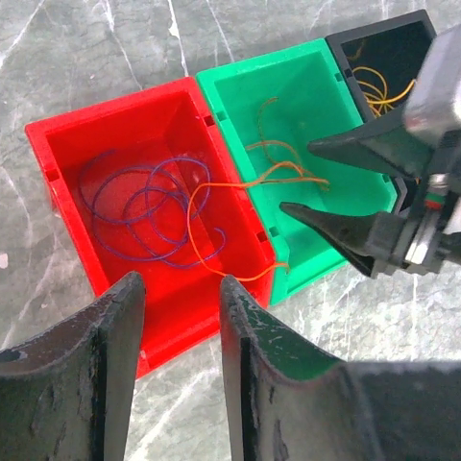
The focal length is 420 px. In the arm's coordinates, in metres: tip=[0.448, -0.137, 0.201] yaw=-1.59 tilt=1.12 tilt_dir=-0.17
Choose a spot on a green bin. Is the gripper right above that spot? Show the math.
Green bin: pixel (293, 74)
Where the gripper would land: (117, 303)
Offset right in the picture ≈ 0.129 m
Offset up in the picture ≈ 0.192 m
Picture right, in the arm's axes = (cos(yaw), sin(yaw)) = (cos(-1.59), sin(-1.59)) = (-0.019, -1.000)
Picture up, in the arm's axes = (-sin(yaw), cos(yaw)) = (1.000, -0.019)
Move = offset right * picture right + offset up * picture up = 0.129 * (-0.019, -1.000) + 0.192 * (1.000, -0.019) = (0.190, -0.133) m
Target = tip + move = (0.448, -0.137) + (0.190, -0.133) = (0.638, -0.270) m
Length of the move = sqrt(0.190^2 + (-0.133)^2) = 0.232 m
Lined up (within 0.02 m)? 0.232 >= 0.02, so no
